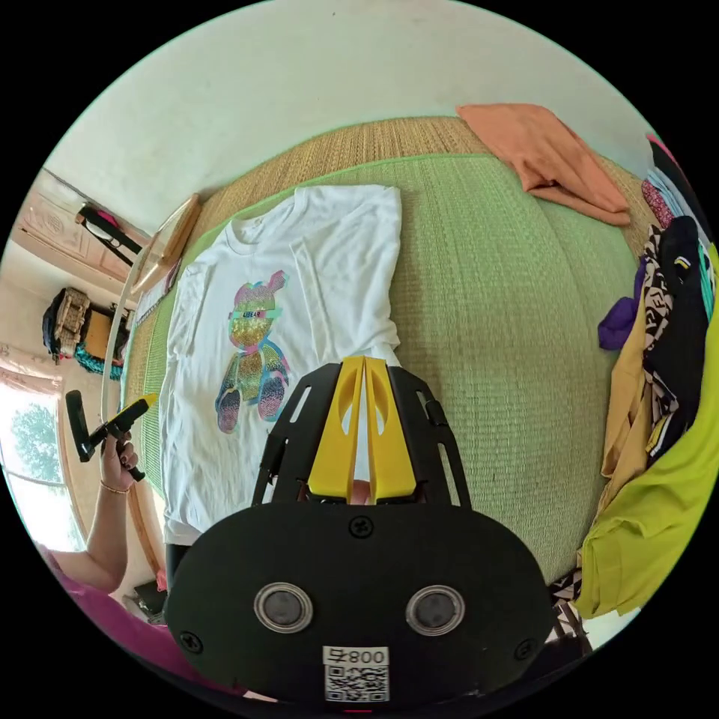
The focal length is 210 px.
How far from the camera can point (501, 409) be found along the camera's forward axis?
0.590 ft

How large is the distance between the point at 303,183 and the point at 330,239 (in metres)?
0.21

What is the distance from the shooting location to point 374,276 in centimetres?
23.8

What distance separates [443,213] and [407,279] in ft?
0.40

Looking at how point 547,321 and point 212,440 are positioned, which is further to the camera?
point 212,440

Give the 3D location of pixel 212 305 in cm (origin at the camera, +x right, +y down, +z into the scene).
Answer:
(-29.1, -11.2, 33.6)

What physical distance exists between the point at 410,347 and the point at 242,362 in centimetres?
23.8

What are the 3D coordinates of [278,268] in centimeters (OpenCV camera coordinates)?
(-13.2, -15.0, 29.4)

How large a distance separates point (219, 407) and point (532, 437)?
413 mm

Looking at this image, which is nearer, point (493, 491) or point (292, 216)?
point (493, 491)

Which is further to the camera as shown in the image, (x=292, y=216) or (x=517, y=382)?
(x=292, y=216)

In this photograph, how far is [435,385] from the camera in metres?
0.20

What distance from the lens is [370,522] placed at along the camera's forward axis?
0.149 feet

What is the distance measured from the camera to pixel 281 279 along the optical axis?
287 mm

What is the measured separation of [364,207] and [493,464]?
1.214ft

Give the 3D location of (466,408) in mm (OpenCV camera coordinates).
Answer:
(104, 44, 191)

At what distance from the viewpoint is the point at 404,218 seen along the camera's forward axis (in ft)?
0.82

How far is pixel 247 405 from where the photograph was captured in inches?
10.30

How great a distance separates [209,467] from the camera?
0.27 meters

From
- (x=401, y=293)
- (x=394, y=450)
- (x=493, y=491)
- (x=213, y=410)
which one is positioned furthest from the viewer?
(x=213, y=410)

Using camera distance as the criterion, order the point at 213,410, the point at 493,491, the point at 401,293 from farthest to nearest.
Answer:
the point at 213,410
the point at 401,293
the point at 493,491

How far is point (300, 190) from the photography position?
0.963 feet

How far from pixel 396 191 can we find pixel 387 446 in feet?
1.13
